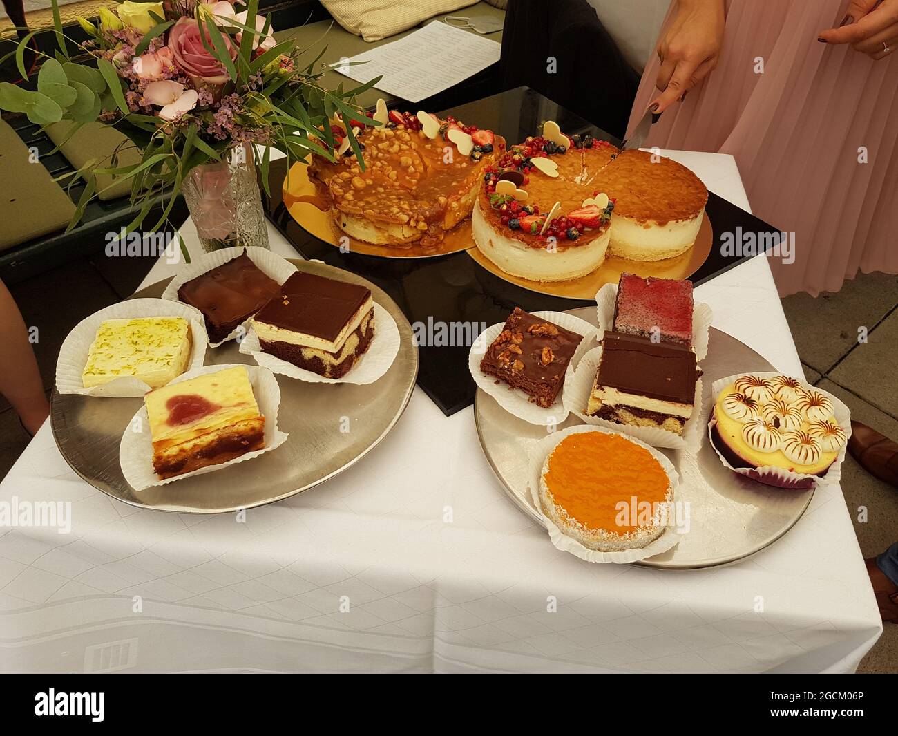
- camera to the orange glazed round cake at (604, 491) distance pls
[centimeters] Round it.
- Its depth is about 55 cm.
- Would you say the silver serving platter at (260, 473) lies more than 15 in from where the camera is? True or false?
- true
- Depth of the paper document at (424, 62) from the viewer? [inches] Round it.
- The depth is 52 in.
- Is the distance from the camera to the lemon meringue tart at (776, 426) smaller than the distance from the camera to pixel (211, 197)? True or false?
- true
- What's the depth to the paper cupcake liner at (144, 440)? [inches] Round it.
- 23 in.
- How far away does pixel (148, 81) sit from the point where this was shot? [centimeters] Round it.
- I'd estimate 59 cm.
